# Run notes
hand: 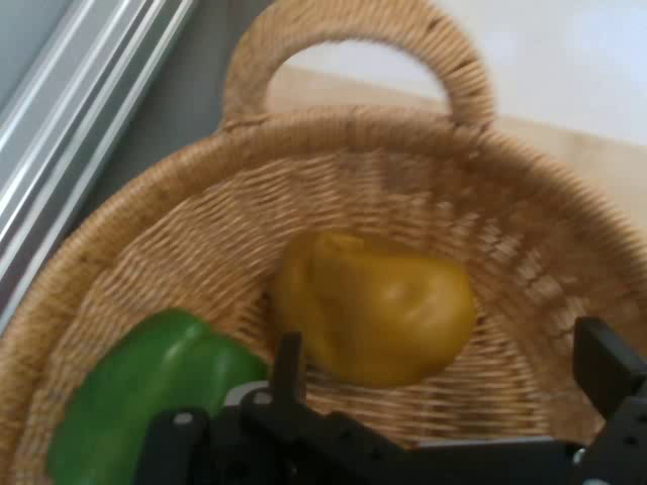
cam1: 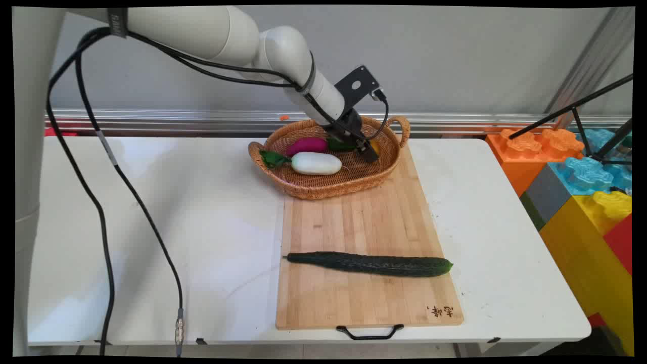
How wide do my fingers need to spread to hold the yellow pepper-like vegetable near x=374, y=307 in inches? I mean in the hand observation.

2.4 in

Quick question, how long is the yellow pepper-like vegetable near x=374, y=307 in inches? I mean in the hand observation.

3.5 in

